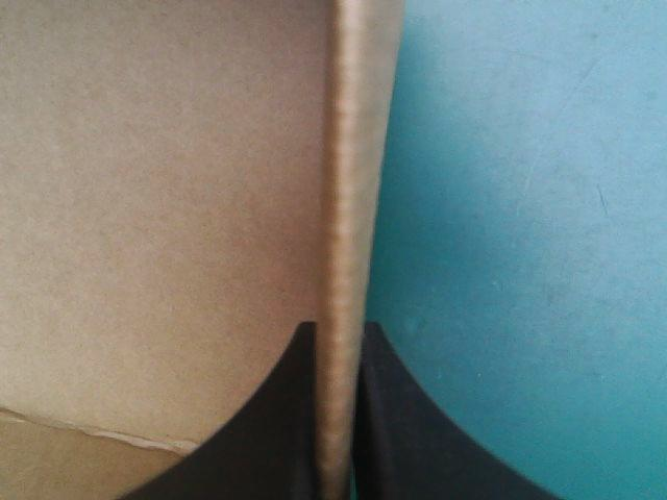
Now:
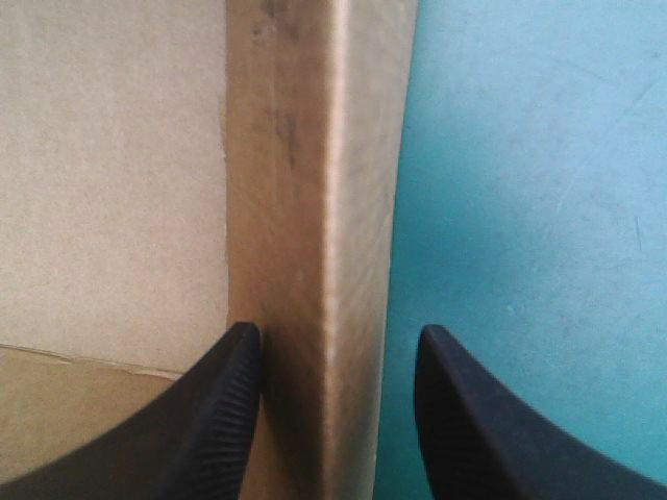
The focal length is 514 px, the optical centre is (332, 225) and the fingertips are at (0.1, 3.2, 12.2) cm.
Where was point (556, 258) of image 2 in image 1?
[530, 231]
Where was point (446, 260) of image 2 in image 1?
[432, 246]
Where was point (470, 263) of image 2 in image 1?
[454, 245]
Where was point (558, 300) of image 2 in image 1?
[538, 270]
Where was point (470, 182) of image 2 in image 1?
[445, 171]
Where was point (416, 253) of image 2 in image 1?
[404, 242]
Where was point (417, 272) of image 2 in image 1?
[407, 260]
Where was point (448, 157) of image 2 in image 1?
[423, 151]
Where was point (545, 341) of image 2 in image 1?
[532, 310]
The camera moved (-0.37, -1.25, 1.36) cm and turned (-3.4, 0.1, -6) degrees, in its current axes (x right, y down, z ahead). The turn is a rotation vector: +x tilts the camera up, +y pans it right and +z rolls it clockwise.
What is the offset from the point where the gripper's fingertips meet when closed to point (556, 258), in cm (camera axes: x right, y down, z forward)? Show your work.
Same point in image 1: (530, 231)
Lens distortion: small
With the camera's turn undone = (530, 231) rotated by (3.4, -0.1, 6) degrees = (529, 221)
Disparity in y = 221 - 258 = -37 px
Pixels from centre = 221 - 225 = -4 px
Depth = (focal length * move down - pixels from centre * move ahead) / disparity = (514 * (-1.25) - (-4) * 1.36) / (-37) = (-642.5 - (-5.44)) / (-37) = -637.06 / (-37) = 17.2 cm
Right of the camera = (x - centre x) * depth / focal length = (556 - 332) * 17.2 / 514 = 7.5 cm
Down from the camera = (y - centre y) * depth / focal length = (258 - 225) * 17.2 / 514 = 1.1 cm
From the fingertips = (right, down, depth) - fingertips = (7.5, 1.1, 17.2) - (0.1, 3.2, 12.2) = (7.4, -2.1, 5.0) cm
Would closing now pinch that exact spot? no
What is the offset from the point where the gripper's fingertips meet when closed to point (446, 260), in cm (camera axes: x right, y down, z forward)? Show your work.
Same point in image 1: (432, 246)
Lens distortion: small
With the camera's turn undone = (432, 246) rotated by (3.4, -0.1, 6) degrees = (430, 226)
Disparity in y = 226 - 260 = -34 px
Pixels from centre = 226 - 225 = 1 px
Depth = (focal length * move down - pixels from centre * move ahead) / disparity = (514 * (-1.25) - 1 * 1.36) / (-34) = (-642.5 - 1.36) / (-34) = -643.86 / (-34) = 18.9 cm
Right of the camera = (x - centre x) * depth / focal length = (446 - 332) * 18.9 / 514 = 4.2 cm
Down from the camera = (y - centre y) * depth / focal length = (260 - 225) * 18.9 / 514 = 1.3 cm
From the fingertips = (right, down, depth) - fingertips = (4.2, 1.3, 18.9) - (0.1, 3.2, 12.2) = (4.1, -1.9, 6.7) cm
Would closing now pinch that exact spot? no
